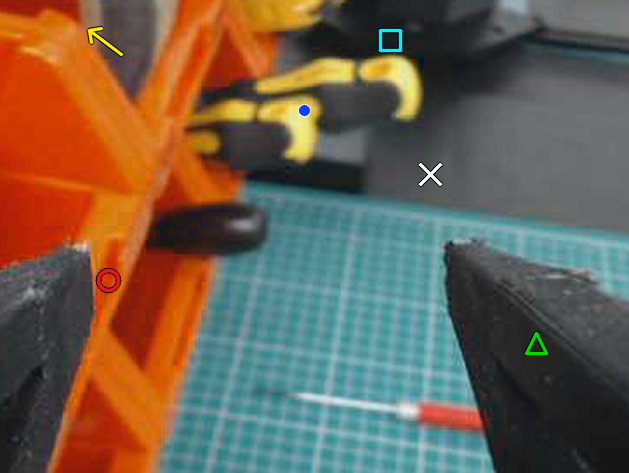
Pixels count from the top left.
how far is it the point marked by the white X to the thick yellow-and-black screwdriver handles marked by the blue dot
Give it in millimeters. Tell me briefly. Best guess: 309 mm.
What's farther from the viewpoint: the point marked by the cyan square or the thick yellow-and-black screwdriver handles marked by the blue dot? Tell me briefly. The point marked by the cyan square is the farther one.
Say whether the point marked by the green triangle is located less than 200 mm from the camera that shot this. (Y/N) Y
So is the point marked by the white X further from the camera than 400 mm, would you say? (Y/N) Y
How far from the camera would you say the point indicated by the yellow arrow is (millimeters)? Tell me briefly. Estimated at 294 mm.
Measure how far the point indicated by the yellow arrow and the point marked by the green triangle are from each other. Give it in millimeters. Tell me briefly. Best guess: 207 mm.
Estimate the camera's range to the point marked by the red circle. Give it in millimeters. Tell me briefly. Maybe 259 mm.
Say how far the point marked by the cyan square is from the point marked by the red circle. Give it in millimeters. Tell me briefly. Around 602 mm.
